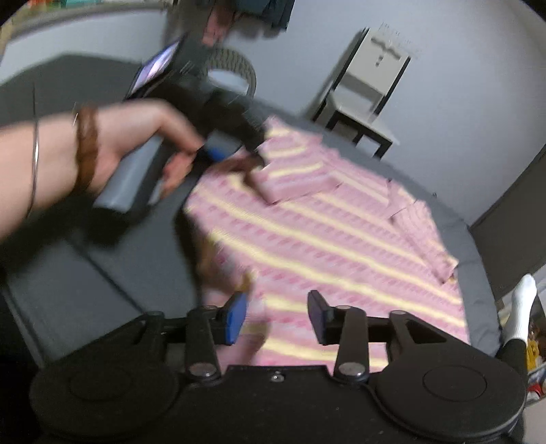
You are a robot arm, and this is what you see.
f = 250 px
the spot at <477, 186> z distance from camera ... 183.9 centimetres
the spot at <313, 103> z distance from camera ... 153.8 centimetres
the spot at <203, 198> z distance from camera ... 28.7 centimetres
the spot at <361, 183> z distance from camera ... 49.1 centimetres
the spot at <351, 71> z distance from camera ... 125.1 centimetres
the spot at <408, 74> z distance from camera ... 126.7 centimetres
